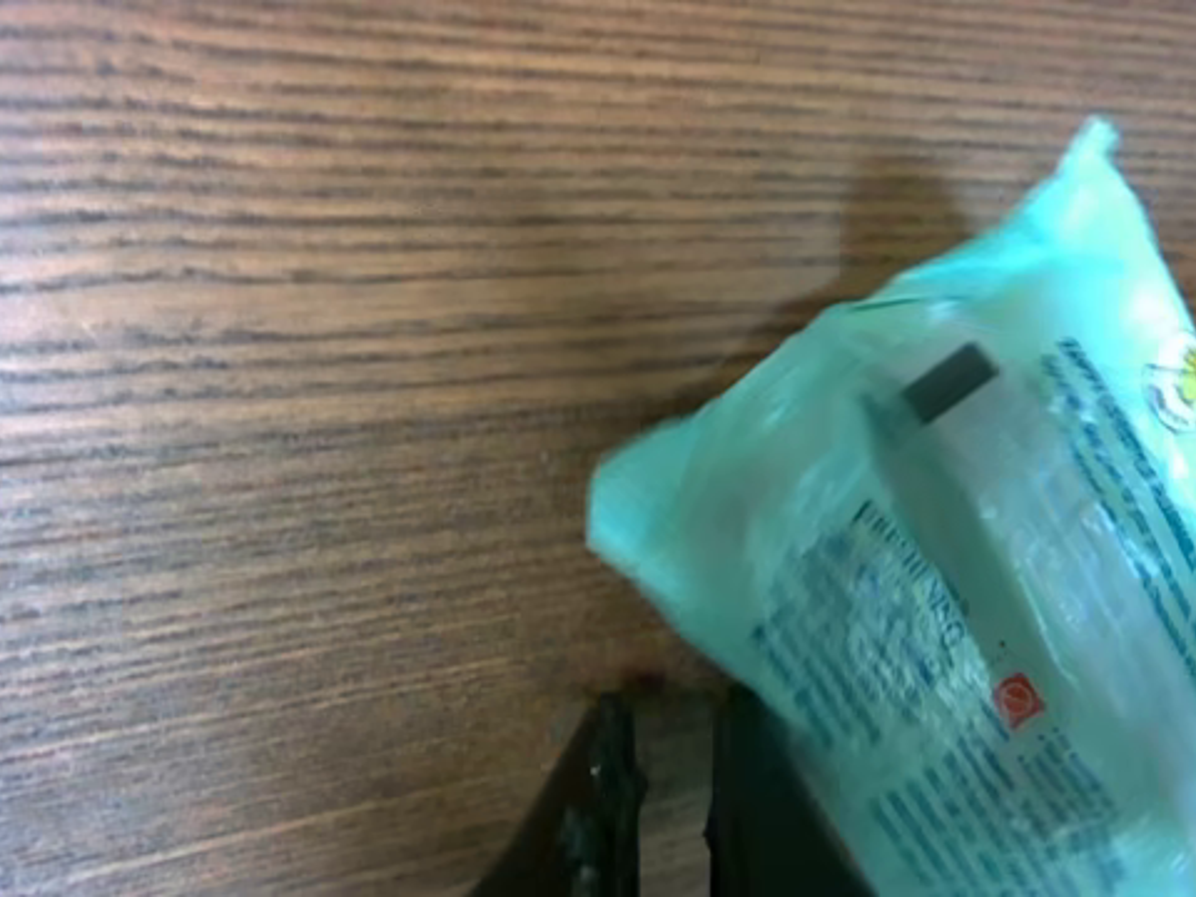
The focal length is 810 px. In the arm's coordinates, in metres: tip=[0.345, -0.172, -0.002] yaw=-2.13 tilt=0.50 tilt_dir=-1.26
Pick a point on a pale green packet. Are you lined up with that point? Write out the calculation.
Pale green packet: at (943, 526)
Spot straight below the gripper: (645, 701)
Error right in the picture ≈ 0.027 m
Error up in the picture ≈ 0.026 m
Picture right, in the arm's axes = (cos(yaw), sin(yaw)) = (cos(-2.13), sin(-2.13)) = (-0.531, -0.848)
Picture up, in the arm's axes = (-sin(yaw), cos(yaw)) = (0.848, -0.531)
Move = error right · picture right + error up · picture up = 0.027 · (-0.531, -0.848) + 0.026 · (0.848, -0.531) = (0.008, -0.037) m
Target = tip + move = (0.345, -0.172) + (0.008, -0.037) = (0.353, -0.209) m
Distance to move = √(0.008² + (-0.037)²) = 0.038 m
Lined up (within 0.02 m)? 0.038 ≥ 0.02, so no
